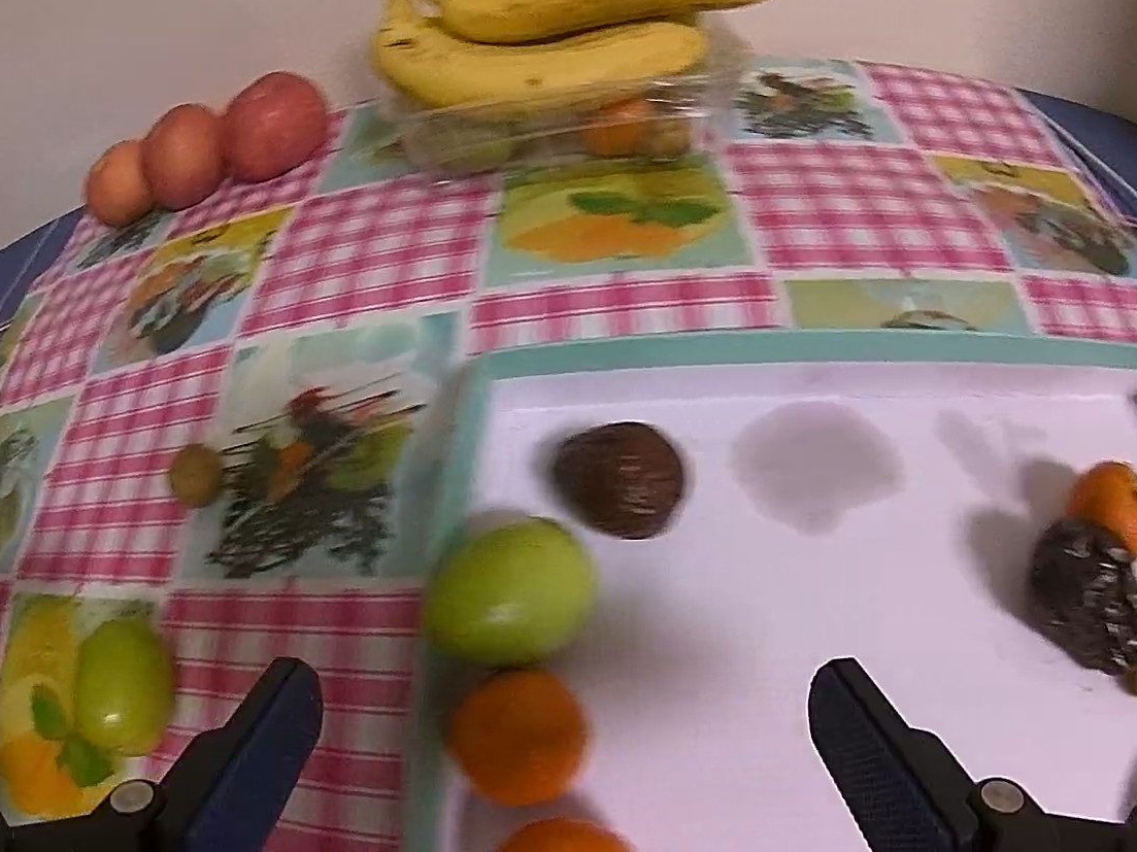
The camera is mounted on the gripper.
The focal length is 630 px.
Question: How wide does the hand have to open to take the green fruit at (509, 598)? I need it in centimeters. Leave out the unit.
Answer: 4.5

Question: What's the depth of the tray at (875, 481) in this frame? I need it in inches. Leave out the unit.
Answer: 7.2

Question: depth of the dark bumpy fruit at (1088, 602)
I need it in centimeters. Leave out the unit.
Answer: 12.6

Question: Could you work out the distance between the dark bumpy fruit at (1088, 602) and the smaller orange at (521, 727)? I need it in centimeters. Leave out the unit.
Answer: 15.5

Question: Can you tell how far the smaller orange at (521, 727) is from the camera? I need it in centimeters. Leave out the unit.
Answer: 13.9

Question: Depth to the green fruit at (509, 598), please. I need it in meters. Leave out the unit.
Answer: 0.147

